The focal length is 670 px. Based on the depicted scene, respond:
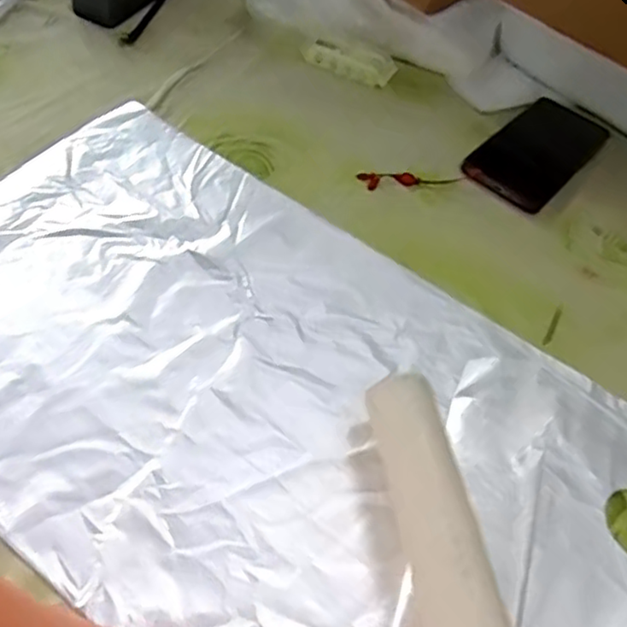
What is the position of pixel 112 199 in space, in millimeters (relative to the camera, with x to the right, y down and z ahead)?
(-157, -90, 502)

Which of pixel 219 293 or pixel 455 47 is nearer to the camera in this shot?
pixel 219 293

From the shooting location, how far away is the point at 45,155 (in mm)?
516

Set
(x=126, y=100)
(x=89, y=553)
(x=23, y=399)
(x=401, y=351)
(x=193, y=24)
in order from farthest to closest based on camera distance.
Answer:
(x=193, y=24), (x=126, y=100), (x=401, y=351), (x=23, y=399), (x=89, y=553)

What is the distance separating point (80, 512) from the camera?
0.37 metres

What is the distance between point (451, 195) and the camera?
57.0 cm

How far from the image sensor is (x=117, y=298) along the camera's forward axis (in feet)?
1.48

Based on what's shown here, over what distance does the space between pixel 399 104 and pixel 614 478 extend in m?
0.38

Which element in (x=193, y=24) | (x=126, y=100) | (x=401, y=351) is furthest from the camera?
(x=193, y=24)

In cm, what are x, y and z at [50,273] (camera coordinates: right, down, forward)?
(-18.3, -2.8, 45.0)

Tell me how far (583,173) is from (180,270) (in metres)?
0.38

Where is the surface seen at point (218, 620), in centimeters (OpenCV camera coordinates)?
(-4.9, 15.1, 35.0)

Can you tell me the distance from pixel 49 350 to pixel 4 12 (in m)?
0.41

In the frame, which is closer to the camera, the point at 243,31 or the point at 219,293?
the point at 219,293

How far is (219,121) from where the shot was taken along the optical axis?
1.894ft

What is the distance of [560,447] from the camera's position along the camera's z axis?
44.3 cm

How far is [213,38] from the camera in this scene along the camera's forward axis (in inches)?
25.44

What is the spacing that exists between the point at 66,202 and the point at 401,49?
38.3 cm

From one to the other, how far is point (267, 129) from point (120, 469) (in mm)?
329

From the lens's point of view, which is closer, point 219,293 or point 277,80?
point 219,293

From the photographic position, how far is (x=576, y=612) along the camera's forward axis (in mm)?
382

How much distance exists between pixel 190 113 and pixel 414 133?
20.7cm

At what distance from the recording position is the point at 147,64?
612 millimetres
